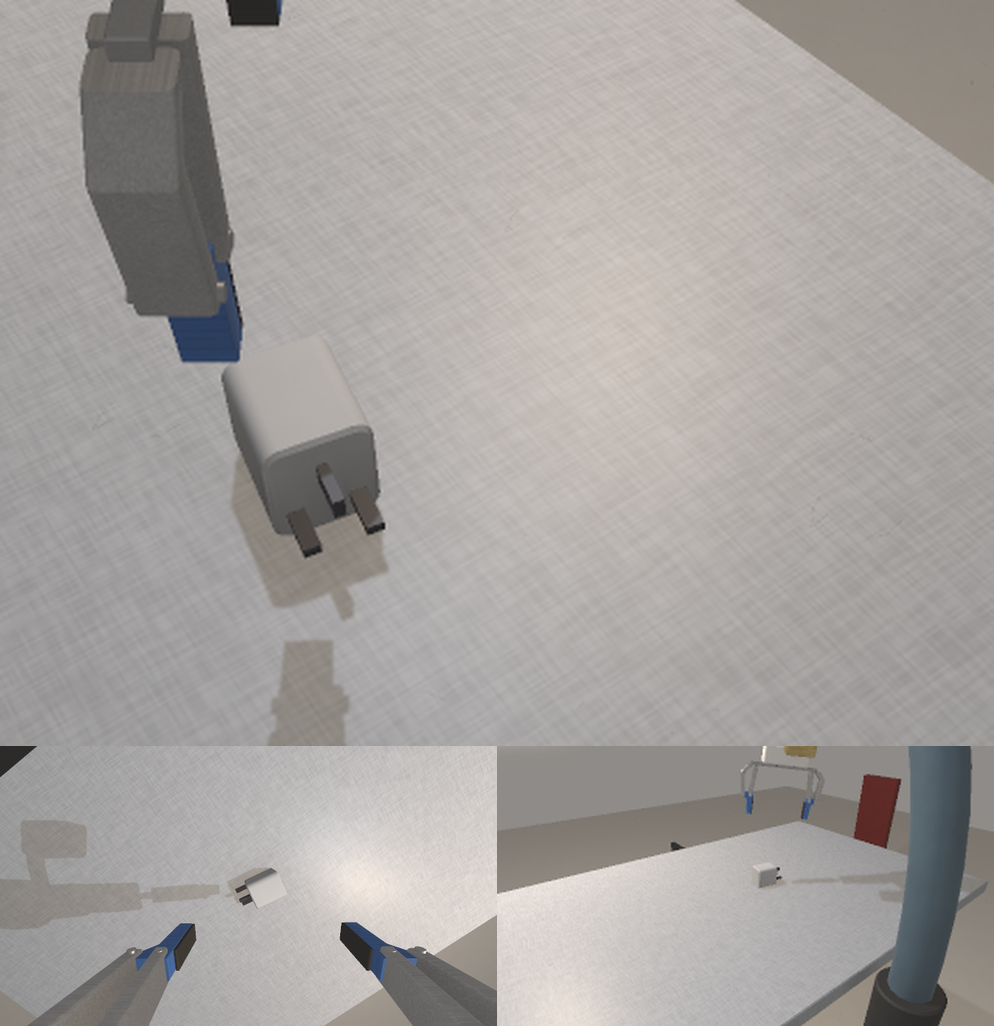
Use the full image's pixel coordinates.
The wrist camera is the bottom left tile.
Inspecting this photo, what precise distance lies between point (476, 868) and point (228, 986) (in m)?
0.478

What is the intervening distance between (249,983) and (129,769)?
37.4cm

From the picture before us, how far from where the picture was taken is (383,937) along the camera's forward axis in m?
0.337

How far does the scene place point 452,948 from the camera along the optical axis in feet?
5.042

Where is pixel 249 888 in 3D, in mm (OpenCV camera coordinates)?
(2, 4, 249)

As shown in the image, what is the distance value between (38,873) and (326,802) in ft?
1.402

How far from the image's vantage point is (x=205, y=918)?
0.983 feet

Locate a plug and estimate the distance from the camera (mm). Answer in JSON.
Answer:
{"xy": [262, 888], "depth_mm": 251}

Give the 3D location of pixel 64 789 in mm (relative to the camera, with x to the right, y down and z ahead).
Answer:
(-240, -126, 244)

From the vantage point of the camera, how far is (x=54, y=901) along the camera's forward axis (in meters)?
0.274

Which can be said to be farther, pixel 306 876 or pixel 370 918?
pixel 370 918

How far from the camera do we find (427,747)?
0.890 ft

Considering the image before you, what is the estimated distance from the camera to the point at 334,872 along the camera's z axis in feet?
0.989

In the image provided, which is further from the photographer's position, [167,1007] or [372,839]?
[167,1007]

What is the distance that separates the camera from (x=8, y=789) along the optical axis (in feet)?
0.782

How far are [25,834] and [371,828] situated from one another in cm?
49.5

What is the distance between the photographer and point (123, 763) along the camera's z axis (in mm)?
243

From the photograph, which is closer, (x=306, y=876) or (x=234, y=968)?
(x=306, y=876)
